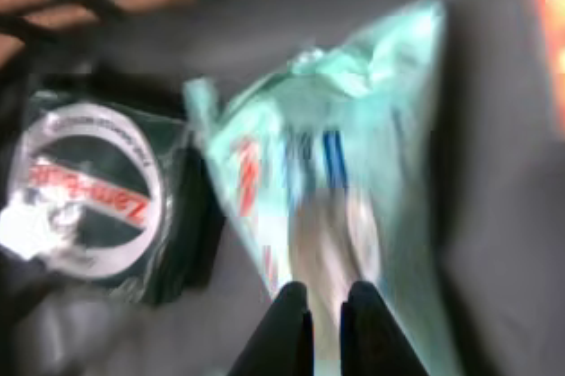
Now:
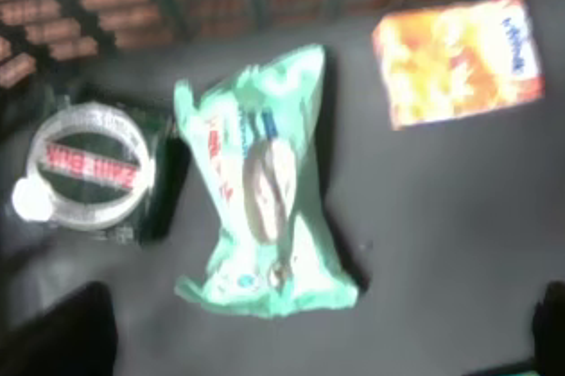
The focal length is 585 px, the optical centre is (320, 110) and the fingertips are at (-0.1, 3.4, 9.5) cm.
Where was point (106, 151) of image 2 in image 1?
[109, 173]
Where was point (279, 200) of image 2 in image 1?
[353, 282]
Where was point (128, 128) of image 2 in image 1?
[134, 141]
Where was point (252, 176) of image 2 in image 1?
[306, 241]
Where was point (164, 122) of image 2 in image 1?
[179, 136]
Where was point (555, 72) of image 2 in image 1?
out of view
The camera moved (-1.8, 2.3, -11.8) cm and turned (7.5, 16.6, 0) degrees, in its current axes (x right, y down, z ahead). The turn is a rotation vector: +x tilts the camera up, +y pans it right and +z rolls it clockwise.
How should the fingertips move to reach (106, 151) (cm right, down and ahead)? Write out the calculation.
Match in image 1: (109, 173)
Lens distortion: small
Without the rotation = (109, 173) rotated by (-7.5, -16.6, 0) degrees = (-121, 271)
Disparity in x = -121 − 106 = -227 px
Pixels from centre = -121 − 320 = -441 px
Depth = (focal length × move right − pixels from centre × move ahead) ÷ disparity = (585 × (-1.8) − (-441) × (-11.8)) ÷ (-227) = (-1053 − 5203.8) ÷ (-227) = -6256.8 ÷ (-227) = 27.6 cm
Right of the camera = (x − centre x) × depth ÷ focal length = (106 − 320) × 27.6 ÷ 585 = -10.1 cm
Down from the camera = (y − centre y) × depth ÷ focal length = (151 − 110) × 27.6 ÷ 585 = 1.9 cm
From the fingertips = (right, down, depth) − fingertips = (-10.1, 1.9, 27.6) − (-0.1, 3.4, 9.5) = (-10.0, -1.5, 18.1) cm
Between the fingers? no
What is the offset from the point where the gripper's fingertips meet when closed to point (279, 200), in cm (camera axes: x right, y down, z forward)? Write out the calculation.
Match in image 1: (353, 282)
Lens distortion: small
Without the rotation = (353, 282) rotated by (-7.5, -16.6, 0) degrees = (178, 376)
Disparity in y = 376 − 200 = 176 px
Pixels from centre = 376 − 110 = 266 px
Depth = (focal length × move down − pixels from centre × move ahead) ÷ disparity = (585 × 2.3 − 266 × (-11.8)) ÷ 176 = (1345.5 − (-3138.8)) ÷ 176 = 4484.3 ÷ 176 = 25.5 cm
Right of the camera = (x − centre x) × depth ÷ focal length = (279 − 320) × 25.5 ÷ 585 = -1.8 cm
Down from the camera = (y − centre y) × depth ÷ focal length = (200 − 110) × 25.5 ÷ 585 = 3.9 cm
From the fingertips = (right, down, depth) − fingertips = (-1.8, 3.9, 25.5) − (-0.1, 3.4, 9.5) = (-1.7, 0.5, 16.0) cm
Between the fingers? no
